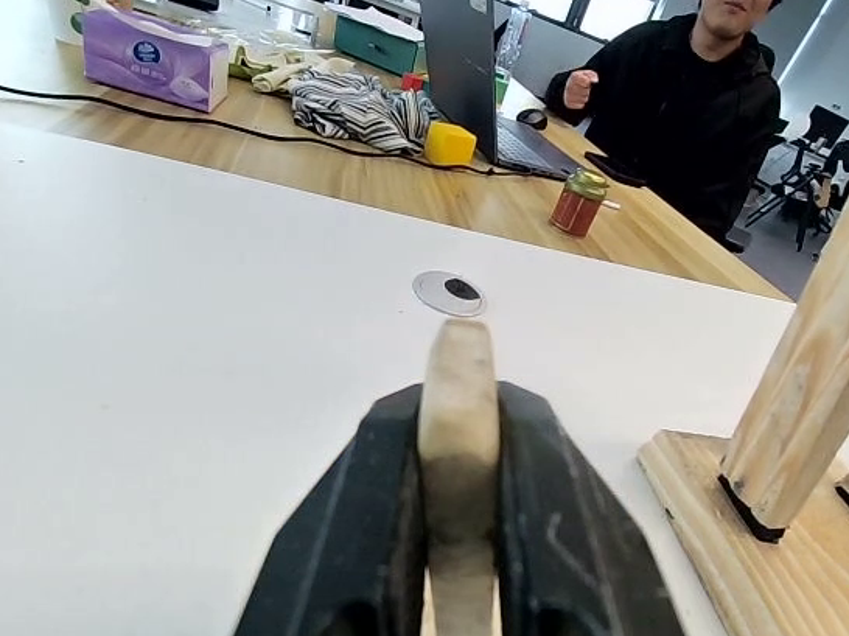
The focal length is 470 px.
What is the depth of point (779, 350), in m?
0.202
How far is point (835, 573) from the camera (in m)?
0.220
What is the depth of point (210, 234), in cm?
32.2
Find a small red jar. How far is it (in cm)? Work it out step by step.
Location: (576, 207)
Edge pixels: (559, 193), (597, 212)
Size in the image = sqrt((597 - 559)**2 + (212 - 193)**2) = 42 px
Real size ~ 5.0 cm
Distance = focal length * real size / size in the image = 470 * 5.0 / 42 = 56.0 cm
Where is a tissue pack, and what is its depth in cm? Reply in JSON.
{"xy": [156, 58], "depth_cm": 49.3}
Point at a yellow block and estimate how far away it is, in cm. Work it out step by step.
Location: (450, 142)
Edge pixels: (424, 141), (475, 149)
Size in the image = sqrt((475 - 424)**2 + (149 - 141)**2) = 52 px
Real size ~ 6.9 cm
Distance = focal length * real size / size in the image = 470 * 6.9 / 52 = 62.4 cm
